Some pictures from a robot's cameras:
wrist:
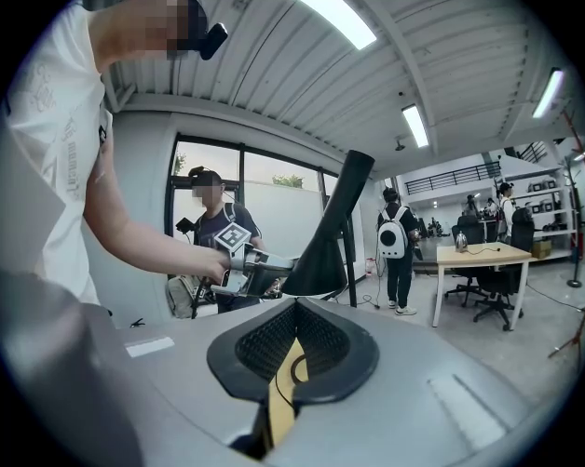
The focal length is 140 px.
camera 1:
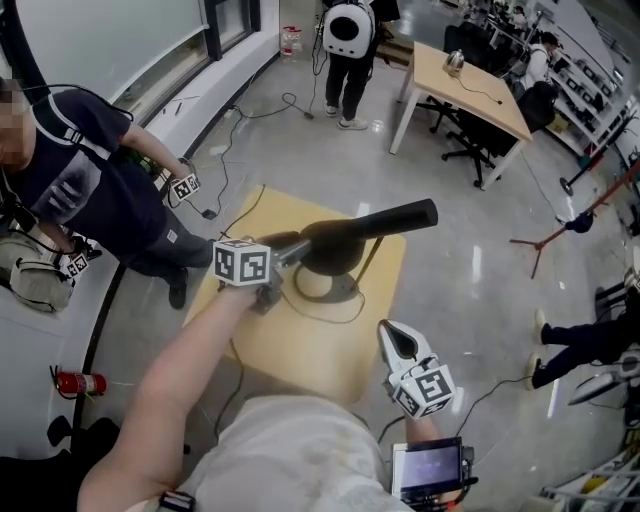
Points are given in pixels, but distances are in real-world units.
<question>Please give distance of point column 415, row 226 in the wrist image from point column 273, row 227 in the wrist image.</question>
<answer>1.91m</answer>
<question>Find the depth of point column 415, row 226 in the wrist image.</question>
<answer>1.33m</answer>
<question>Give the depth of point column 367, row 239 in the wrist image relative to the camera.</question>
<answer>2.87m</answer>
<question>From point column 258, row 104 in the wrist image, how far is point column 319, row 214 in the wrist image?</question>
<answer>2.11m</answer>
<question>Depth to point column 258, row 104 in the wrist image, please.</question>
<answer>1.44m</answer>
